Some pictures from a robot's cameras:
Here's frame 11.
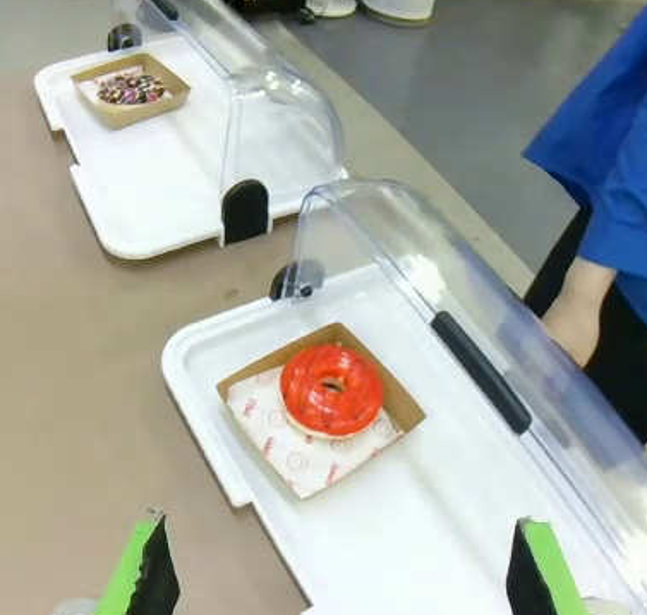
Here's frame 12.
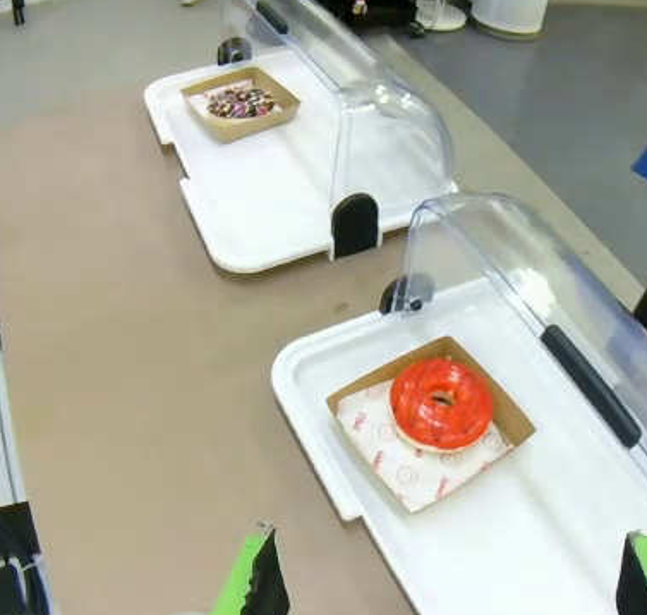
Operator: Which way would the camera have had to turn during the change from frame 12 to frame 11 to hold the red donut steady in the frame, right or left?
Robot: left
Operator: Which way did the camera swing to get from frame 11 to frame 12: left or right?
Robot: left
